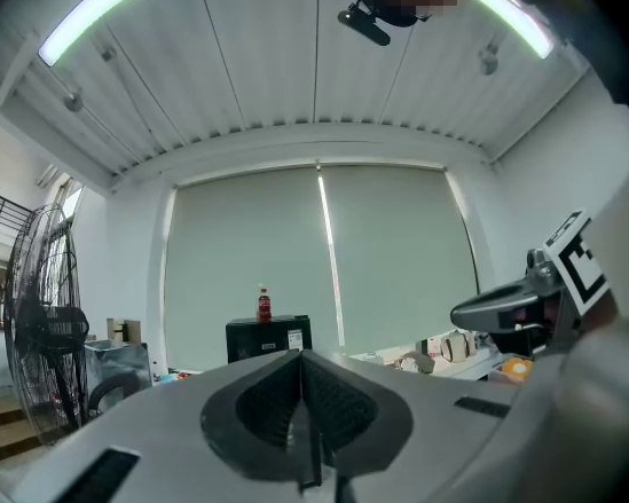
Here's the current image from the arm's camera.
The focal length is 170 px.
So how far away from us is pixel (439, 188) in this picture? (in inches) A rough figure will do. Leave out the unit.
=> 77
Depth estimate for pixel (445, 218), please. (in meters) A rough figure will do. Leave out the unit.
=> 1.83
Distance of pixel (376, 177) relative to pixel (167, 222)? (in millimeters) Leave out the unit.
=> 2452
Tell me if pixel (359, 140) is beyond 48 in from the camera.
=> Yes.
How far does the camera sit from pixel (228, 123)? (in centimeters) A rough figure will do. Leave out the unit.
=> 150
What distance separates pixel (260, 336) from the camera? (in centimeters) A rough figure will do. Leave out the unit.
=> 69
